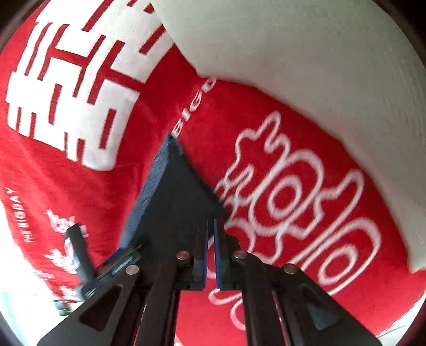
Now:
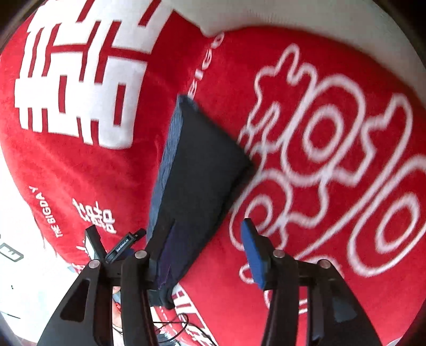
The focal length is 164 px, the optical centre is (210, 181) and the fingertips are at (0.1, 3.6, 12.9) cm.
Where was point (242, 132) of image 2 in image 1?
[219, 184]
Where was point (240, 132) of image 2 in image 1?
[218, 183]
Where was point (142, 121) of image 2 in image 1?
[126, 147]
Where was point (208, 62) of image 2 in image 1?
[196, 105]
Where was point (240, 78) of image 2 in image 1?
[224, 134]
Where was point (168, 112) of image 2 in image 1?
[152, 146]
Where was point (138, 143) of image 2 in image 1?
[118, 167]
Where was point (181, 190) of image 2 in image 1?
[158, 222]
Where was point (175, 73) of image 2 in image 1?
[163, 107]
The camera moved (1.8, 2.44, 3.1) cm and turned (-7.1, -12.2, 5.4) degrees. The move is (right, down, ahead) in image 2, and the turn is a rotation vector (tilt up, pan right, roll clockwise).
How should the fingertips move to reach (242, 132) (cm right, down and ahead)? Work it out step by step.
Match in image 1: (219, 184)
Lens distortion: too large to triangulate
Depth by eye ~ 15.3 cm
Right of the camera ~ 3.0 cm
Down from the camera ~ -4.8 cm
From the fingertips = (right, down, depth) - fingertips = (3.0, -4.8, 15.3) - (0.1, 3.6, 12.9) = (2.9, -8.4, 2.4) cm
Between the fingers? no
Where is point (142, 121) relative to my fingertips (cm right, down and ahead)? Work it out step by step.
Match in image 1: (126, 147)
Lens distortion: too large to triangulate
Depth by eye ~ 27.3 cm
Right of the camera ~ -12.7 cm
Down from the camera ~ -11.2 cm
From the fingertips = (right, down, depth) - fingertips = (-12.7, -11.2, 27.3) - (0.1, 3.6, 12.9) = (-12.8, -14.8, 14.4) cm
Between the fingers? no
